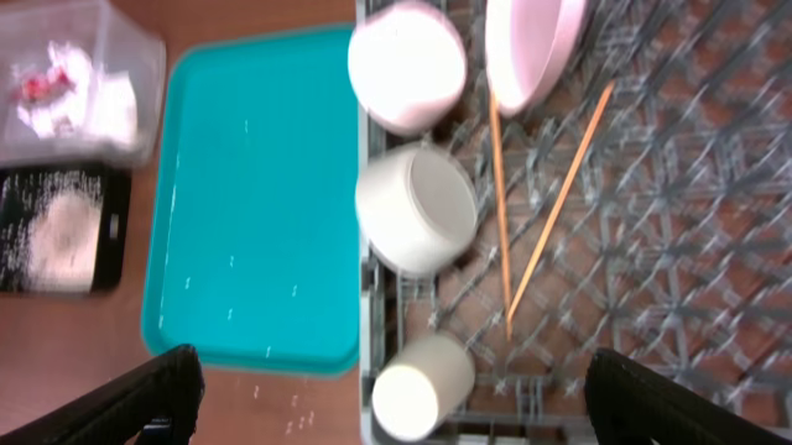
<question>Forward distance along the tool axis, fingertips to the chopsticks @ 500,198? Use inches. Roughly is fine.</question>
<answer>12 in</answer>
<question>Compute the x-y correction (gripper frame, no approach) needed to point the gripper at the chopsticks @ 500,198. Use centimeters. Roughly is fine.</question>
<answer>right by 11 cm / down by 8 cm</answer>
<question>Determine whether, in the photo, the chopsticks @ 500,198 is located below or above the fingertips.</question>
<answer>above</answer>
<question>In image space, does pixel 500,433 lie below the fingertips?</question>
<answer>yes</answer>
